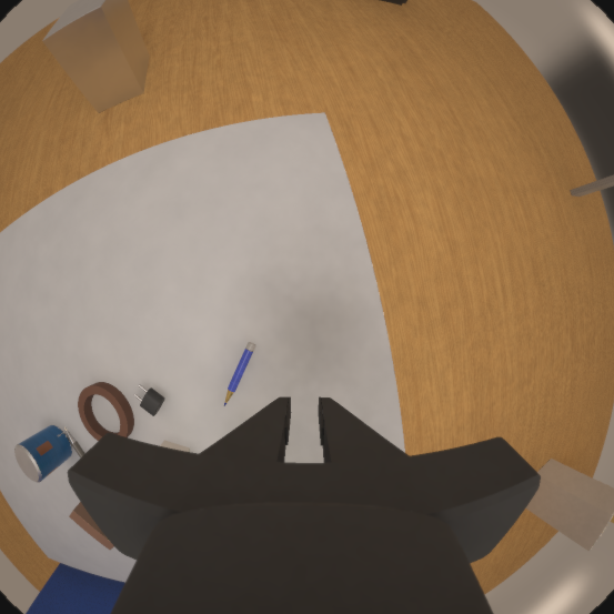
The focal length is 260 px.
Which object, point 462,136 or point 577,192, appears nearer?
point 462,136

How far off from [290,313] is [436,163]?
123.9 cm

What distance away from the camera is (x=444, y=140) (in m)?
1.089

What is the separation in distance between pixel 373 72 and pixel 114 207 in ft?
5.095

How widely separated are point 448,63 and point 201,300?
2.329 metres

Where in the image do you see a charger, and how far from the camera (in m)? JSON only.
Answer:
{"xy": [151, 401], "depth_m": 0.308}

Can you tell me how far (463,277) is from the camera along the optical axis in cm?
108.9

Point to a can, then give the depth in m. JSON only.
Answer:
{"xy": [54, 448], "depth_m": 0.251}

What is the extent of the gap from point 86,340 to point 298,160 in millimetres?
447

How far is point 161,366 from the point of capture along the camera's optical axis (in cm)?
33.2

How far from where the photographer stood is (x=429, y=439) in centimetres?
106.8

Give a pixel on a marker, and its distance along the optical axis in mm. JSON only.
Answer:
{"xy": [240, 370], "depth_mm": 338}

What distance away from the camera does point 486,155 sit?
1.139m

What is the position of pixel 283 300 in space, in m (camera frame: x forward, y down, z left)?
(0.358, -0.009, 0.032)

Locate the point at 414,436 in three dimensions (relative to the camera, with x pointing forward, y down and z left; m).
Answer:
(1.055, 0.616, -0.510)

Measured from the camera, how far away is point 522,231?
1.172m

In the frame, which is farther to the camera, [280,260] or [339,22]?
[339,22]

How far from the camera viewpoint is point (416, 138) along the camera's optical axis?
3.481ft

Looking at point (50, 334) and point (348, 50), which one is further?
point (348, 50)

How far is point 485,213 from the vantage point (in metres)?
1.121
